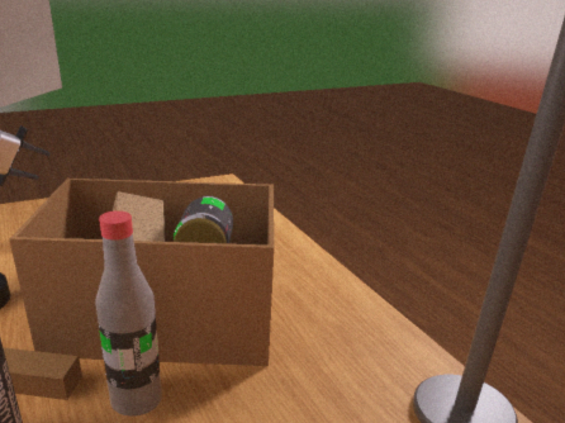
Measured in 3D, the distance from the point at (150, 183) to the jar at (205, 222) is 18.4 centimeters.
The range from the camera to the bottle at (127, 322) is 51.8 centimeters.
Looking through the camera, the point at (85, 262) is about 59.7 centimeters away.
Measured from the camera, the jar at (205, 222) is 62.4 centimeters away.
